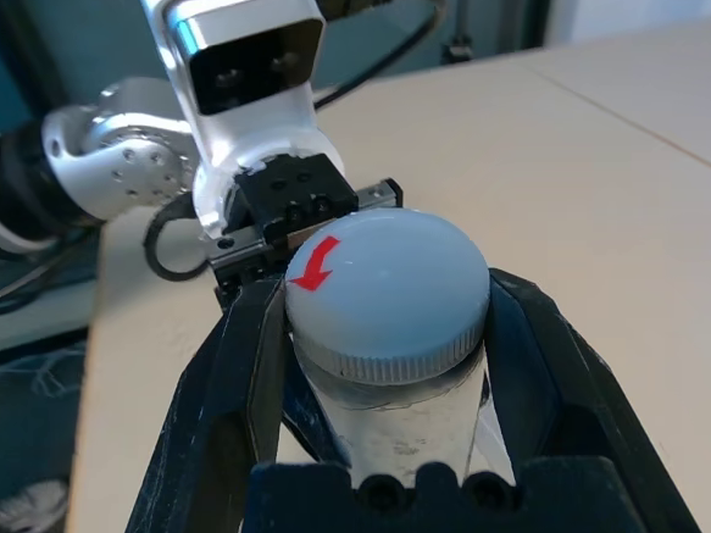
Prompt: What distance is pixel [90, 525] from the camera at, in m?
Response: 0.237

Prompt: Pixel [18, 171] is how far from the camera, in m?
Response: 0.261

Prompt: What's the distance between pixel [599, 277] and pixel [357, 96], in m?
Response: 0.443

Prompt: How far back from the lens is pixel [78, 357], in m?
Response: 1.264

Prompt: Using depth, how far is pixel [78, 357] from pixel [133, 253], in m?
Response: 1.039

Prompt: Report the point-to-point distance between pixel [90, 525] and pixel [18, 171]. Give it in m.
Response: 0.192

